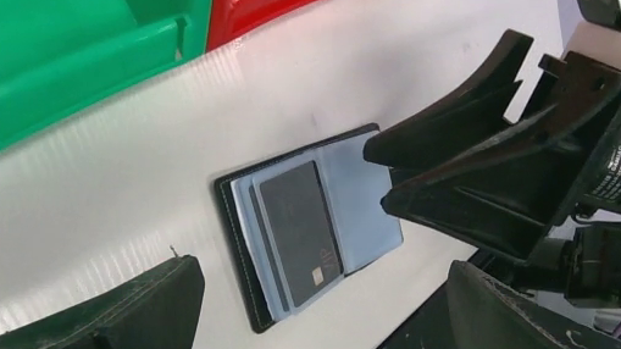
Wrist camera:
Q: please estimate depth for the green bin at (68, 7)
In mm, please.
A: Depth: 224 mm.
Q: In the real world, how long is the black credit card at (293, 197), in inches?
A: Approximately 3.3 in.
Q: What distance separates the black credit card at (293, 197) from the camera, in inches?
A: Around 12.3 in.
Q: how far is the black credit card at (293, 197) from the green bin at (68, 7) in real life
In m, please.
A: approx 0.158 m
